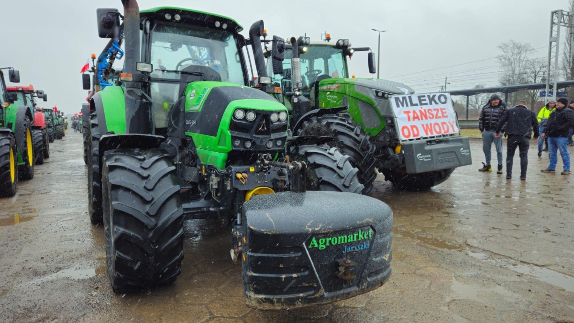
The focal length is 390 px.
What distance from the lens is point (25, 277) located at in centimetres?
330

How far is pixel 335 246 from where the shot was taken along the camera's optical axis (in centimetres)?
214

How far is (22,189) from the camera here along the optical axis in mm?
7328

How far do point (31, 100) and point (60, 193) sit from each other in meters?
7.65

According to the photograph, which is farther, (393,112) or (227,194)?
(393,112)

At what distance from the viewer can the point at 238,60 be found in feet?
13.5

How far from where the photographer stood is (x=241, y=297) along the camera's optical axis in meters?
2.91

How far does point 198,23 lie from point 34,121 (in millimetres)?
10009

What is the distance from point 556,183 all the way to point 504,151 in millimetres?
6162

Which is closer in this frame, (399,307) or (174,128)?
(399,307)

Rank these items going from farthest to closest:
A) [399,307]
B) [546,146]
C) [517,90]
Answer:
1. [517,90]
2. [546,146]
3. [399,307]

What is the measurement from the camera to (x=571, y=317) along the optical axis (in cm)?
262

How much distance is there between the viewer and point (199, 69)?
374 centimetres

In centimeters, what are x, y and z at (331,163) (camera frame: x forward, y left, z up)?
(347, -40, -2)

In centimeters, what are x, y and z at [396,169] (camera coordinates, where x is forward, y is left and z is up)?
(607, -171, -13)

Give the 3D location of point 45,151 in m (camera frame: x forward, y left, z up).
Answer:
(12.61, 7.84, 0.33)

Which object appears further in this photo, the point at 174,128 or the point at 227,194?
the point at 174,128

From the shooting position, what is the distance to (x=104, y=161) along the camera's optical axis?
10.1 ft

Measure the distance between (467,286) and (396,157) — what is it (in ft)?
8.70

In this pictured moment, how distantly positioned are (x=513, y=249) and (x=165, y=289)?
335 cm

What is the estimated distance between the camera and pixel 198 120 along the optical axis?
3303 mm

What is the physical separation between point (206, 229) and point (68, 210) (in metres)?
2.52

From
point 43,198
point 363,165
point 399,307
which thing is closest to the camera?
point 399,307
